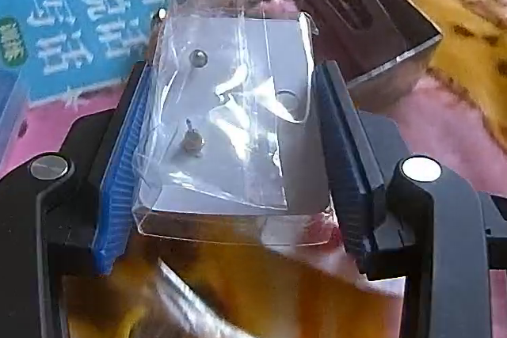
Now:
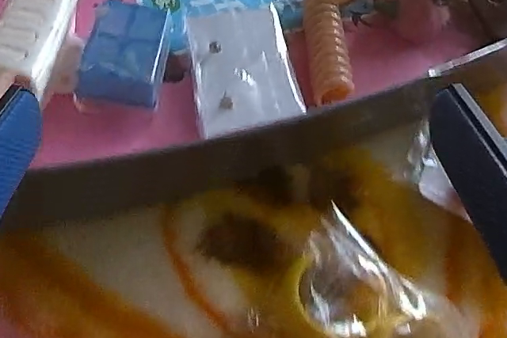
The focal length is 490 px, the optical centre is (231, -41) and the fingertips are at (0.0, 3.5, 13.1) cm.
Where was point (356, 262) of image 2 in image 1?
[186, 317]
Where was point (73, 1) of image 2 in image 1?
out of view
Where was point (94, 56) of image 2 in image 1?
out of view
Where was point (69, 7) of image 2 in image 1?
out of view
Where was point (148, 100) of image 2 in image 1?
out of view
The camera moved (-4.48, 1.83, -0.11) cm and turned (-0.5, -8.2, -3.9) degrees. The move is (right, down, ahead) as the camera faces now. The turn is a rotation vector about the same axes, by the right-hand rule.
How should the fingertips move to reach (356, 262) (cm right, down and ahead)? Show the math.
Same point in image 1: (186, 317)
Lens distortion: too large to triangulate
Depth by eye ≈ 13.3 cm
Right of the camera ≈ 4.1 cm
Down from the camera ≈ 9.9 cm
From the fingertips = (right, down, depth) - fingertips = (4.1, 9.9, 13.3) - (0.0, 3.5, 13.1) = (4.1, 6.4, 0.2) cm
Is that point where the fingertips would close? no
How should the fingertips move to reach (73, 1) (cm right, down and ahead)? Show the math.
Same point in image 1: out of view, so can't triangulate
Depth by eye ≈ 17.9 cm
Right of the camera ≈ -6.0 cm
Down from the camera ≈ 1.6 cm
From the fingertips = (right, down, depth) - fingertips = (-6.0, 1.6, 17.9) - (0.0, 3.5, 13.1) = (-6.0, -1.9, 4.8) cm
Is that point where the fingertips would close? no
